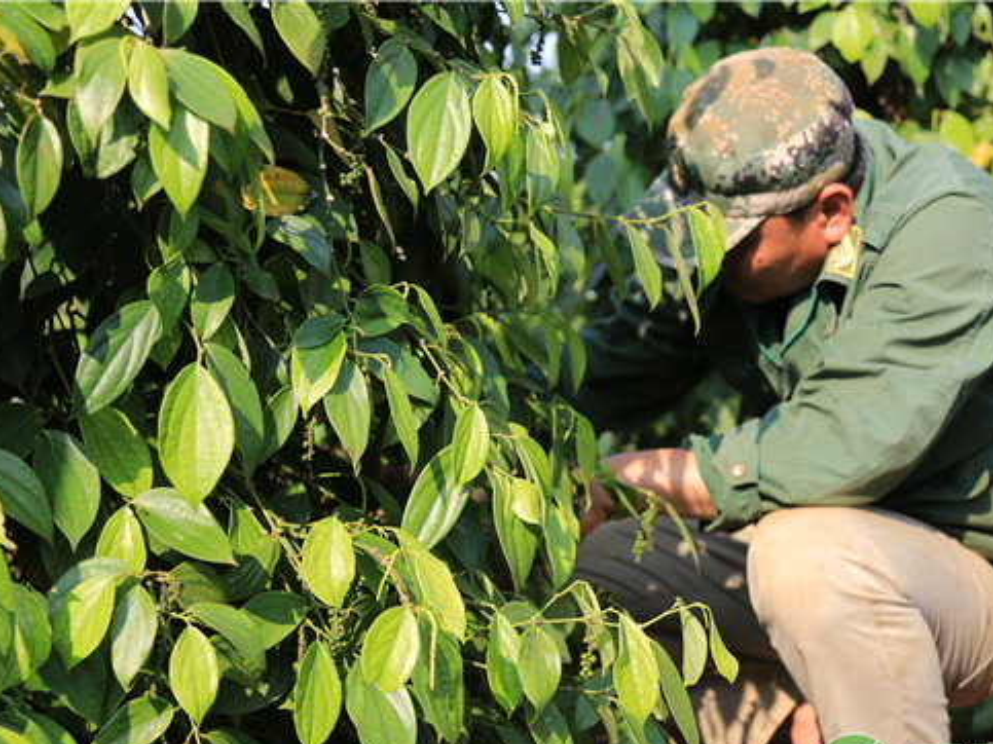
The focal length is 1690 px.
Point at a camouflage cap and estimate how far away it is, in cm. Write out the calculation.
Pixel: (755, 140)
Edge pixels: (632, 214), (837, 79)
Size in pixels = sqrt((837 - 632)^2 + (214 - 79)^2) = 245 px
True size ≈ 28.1 cm
Distance from the camera = focal length * true size / size in pixels = 1690 * 28.1 / 245 = 193.8 cm
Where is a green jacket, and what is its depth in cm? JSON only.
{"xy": [885, 373], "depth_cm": 186.6}
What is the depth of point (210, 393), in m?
1.334
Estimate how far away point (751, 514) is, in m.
1.917
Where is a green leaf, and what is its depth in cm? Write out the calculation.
Pixel: (194, 434)
Edge pixels: (194, 362), (194, 506)
Size in pixels = 506 - 362 = 144 px
True size ≈ 11.3 cm
Distance from the camera = focal length * true size / size in pixels = 1690 * 11.3 / 144 = 132.6 cm
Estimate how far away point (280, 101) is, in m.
1.531
